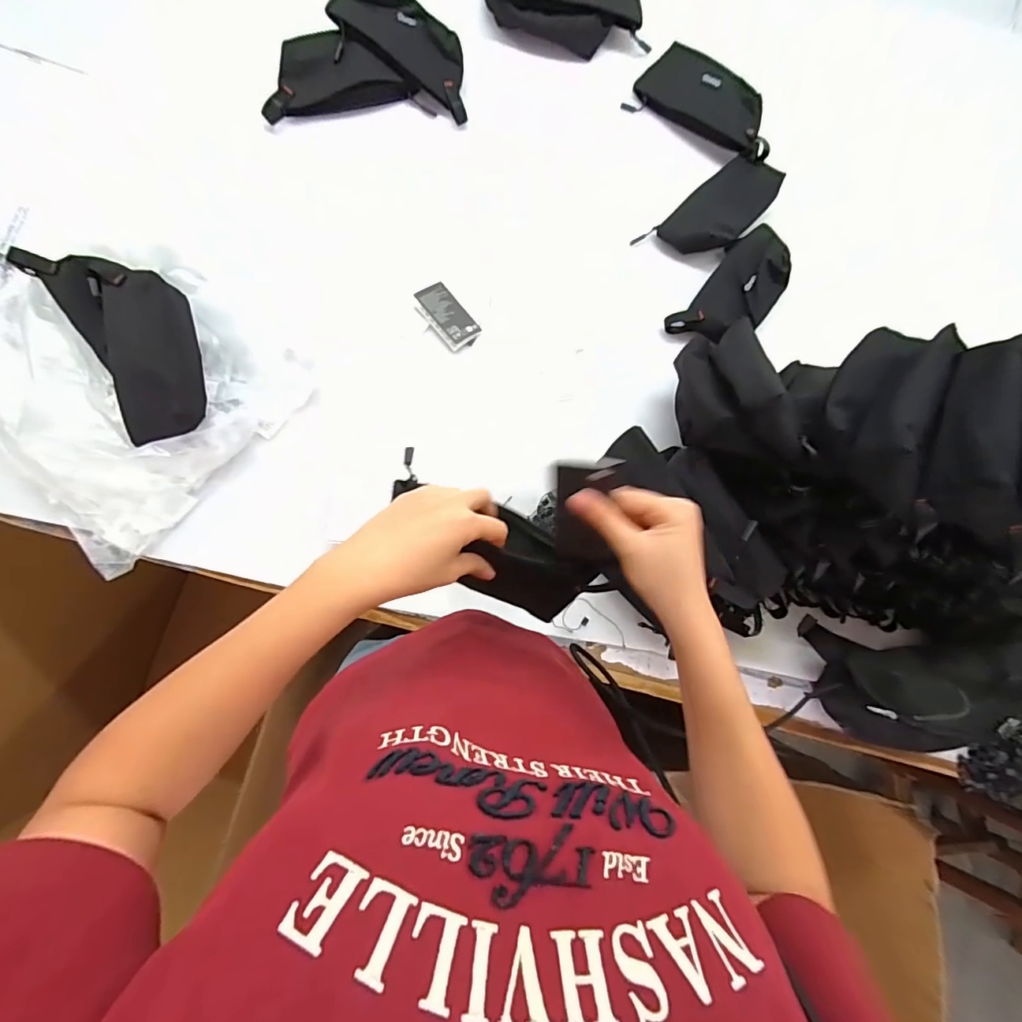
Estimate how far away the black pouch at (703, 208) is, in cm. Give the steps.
Endpoints: (632, 244), (784, 173)
Physical size ~ 23.9 cm
Size in pixels = sqrt((784 - 632)**2 + (244 - 173)**2) = 168 px
Focal length ~ 480 px
Depth = focal length * physical size / size in pixels = 480 * 23.9 / 168 = 68.3 cm
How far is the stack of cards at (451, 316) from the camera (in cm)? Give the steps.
Endpoints: (422, 289), (470, 344)
Physical size ~ 9.9 cm
Size in pixels = sqrt((470 - 422)**2 + (344 - 289)**2) = 73 px
Depth = focal length * physical size / size in pixels = 480 * 9.9 / 73 = 65.1 cm
